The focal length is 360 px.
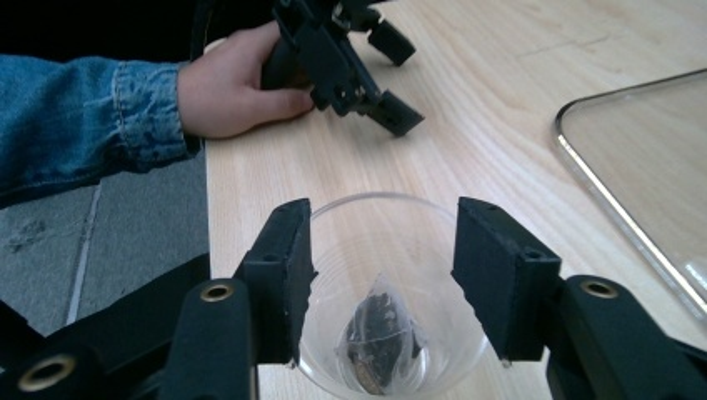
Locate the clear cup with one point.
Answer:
(392, 250)

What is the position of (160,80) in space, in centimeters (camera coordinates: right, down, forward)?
(-14.1, -8.7, 26.4)

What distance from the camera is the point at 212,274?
22.7 centimetres

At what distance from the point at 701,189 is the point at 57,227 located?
1415 millimetres

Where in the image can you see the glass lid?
[634, 167]

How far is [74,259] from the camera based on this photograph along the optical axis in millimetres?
1020

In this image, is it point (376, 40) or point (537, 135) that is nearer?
point (537, 135)

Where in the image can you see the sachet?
(377, 332)

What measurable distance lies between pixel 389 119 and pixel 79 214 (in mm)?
1228

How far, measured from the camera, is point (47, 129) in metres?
0.243

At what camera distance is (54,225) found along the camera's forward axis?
109.8cm

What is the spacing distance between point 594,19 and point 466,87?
171 millimetres

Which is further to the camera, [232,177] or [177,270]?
[177,270]

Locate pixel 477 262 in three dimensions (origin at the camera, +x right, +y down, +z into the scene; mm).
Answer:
(31, 16, 89)

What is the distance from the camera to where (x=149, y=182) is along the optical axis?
116.9cm

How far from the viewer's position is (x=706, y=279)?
0.647 feet

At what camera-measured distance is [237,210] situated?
25.5cm

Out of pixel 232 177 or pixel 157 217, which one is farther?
pixel 157 217

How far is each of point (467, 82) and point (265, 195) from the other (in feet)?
0.653

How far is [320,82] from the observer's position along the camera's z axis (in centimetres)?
23.8
